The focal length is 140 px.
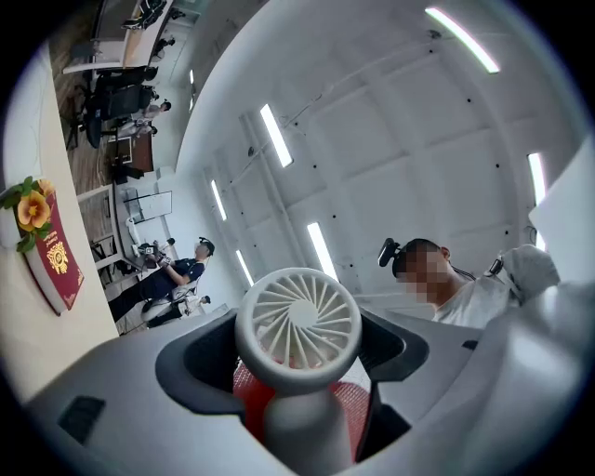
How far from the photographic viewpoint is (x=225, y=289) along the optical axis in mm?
4420

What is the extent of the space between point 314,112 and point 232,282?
5424 mm

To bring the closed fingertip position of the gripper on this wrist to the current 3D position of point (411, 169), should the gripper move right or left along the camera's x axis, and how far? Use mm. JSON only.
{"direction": "right", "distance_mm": 1824}

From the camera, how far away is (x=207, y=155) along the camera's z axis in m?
3.81

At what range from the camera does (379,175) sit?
2061mm

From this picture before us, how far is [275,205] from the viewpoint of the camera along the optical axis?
3268 millimetres

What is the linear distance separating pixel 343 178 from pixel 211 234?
14.579ft

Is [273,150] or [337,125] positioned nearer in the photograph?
[337,125]

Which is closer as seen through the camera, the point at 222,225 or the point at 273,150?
the point at 273,150

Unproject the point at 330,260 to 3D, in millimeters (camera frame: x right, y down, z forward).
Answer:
(532, 334, 2170)

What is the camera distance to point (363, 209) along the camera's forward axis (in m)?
2.40

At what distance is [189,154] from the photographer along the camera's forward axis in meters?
3.33

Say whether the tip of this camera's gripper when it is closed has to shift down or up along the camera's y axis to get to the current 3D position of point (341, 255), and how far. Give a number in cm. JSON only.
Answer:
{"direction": "down", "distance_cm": 28.0}

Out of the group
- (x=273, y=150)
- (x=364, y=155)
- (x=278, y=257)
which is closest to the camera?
(x=364, y=155)

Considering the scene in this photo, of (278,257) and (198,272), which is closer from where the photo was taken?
(198,272)

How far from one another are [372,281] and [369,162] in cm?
230.7

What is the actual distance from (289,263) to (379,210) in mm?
2443

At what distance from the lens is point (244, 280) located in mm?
4790

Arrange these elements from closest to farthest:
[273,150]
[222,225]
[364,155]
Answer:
[364,155]
[273,150]
[222,225]

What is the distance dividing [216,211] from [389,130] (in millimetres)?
5254

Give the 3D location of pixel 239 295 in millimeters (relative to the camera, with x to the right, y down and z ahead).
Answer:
(-2093, 2029, 4726)

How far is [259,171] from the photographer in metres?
3.17

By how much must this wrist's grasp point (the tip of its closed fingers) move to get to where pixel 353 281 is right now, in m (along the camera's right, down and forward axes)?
(1.253, 0.869, 2.810)

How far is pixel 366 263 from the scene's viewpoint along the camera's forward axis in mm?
2645

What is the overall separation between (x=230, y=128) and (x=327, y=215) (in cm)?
367.8

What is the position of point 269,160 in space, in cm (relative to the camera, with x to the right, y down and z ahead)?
(-68.8, -197.8, 319.1)

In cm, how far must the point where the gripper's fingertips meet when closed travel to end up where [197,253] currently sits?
207.8
